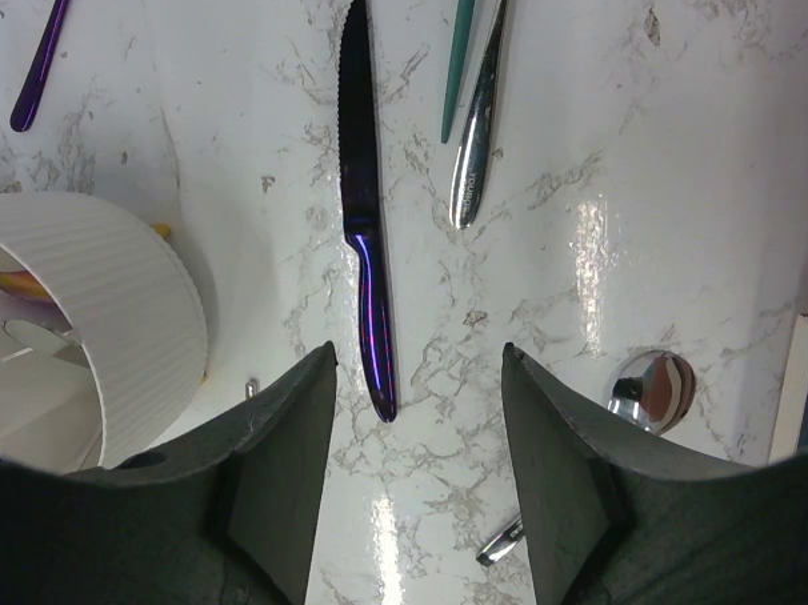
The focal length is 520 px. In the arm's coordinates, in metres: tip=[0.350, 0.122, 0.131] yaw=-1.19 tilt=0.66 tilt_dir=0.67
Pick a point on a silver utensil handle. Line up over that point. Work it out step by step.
Silver utensil handle: at (475, 145)
Where the gripper would land: (468, 272)
Error right in the image ≈ 0.003 m
Error up in the image ≈ 0.061 m
Image right, in the arm's axes = (cos(yaw), sin(yaw)) = (cos(-1.19), sin(-1.19)) = (0.372, -0.928)
Image up, in the arm's axes = (-sin(yaw), cos(yaw)) = (0.928, 0.372)
Move = error right × image right + error up × image up = 0.003 × (0.372, -0.928) + 0.061 × (0.928, 0.372) = (0.058, 0.020) m
Goal = tip + move = (0.350, 0.122) + (0.058, 0.020) = (0.408, 0.142) m
Length of the move = √(0.058² + 0.020²) = 0.061 m
Lined up to begin with (within 0.02 m)? 0.061 ≥ 0.02, so no
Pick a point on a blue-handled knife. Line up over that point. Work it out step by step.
Blue-handled knife: at (356, 117)
Where the gripper would land: (468, 272)
Error right in the image ≈ -0.053 m
Error up in the image ≈ 0.074 m
Image right, in the arm's axes = (cos(yaw), sin(yaw)) = (cos(-1.19), sin(-1.19)) = (0.372, -0.928)
Image up, in the arm's axes = (-sin(yaw), cos(yaw)) = (0.928, 0.372)
Move = error right × image right + error up × image up = -0.053 × (0.372, -0.928) + 0.074 × (0.928, 0.372) = (0.049, 0.077) m
Goal = tip + move = (0.350, 0.122) + (0.049, 0.077) = (0.399, 0.199) m
Length of the move = √(0.049² + 0.077²) = 0.091 m
Lined up to begin with (within 0.02 m)? 0.091 ≥ 0.02, so no
